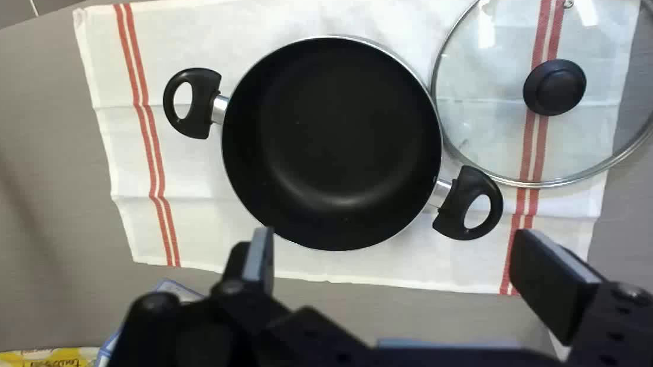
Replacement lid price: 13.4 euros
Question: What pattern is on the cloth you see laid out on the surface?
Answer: Red stripes on white

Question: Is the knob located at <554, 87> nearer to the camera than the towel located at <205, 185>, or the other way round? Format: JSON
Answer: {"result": "knob"}

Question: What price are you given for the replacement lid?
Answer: The replacement lid costs 13.4 euros.

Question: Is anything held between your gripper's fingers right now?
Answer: No, my gripper is open and isn't holding anything.

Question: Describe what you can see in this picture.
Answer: A black two-handled pot and a clear lid with a black knob sit on a white cloth with red stripes, with open gripper fingers at the bottom of the view.

